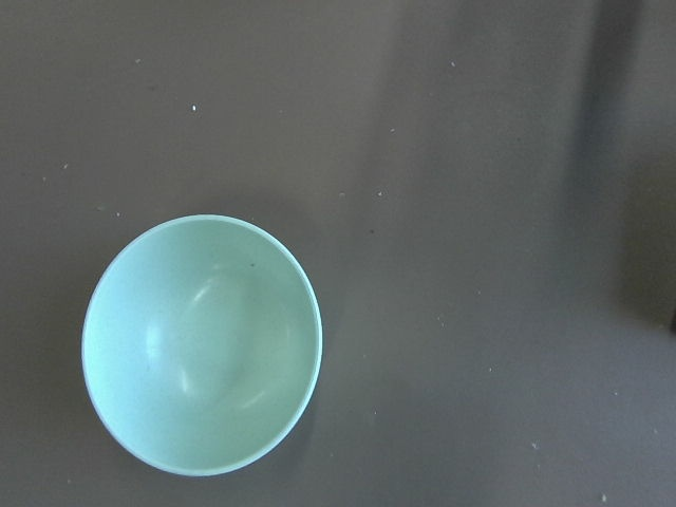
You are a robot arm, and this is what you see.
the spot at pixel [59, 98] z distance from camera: 14.2 inches
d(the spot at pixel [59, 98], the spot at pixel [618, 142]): 15.0 inches
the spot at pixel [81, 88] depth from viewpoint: 14.1 inches
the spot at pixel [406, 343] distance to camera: 11.5 inches
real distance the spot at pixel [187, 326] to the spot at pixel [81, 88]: 7.8 inches
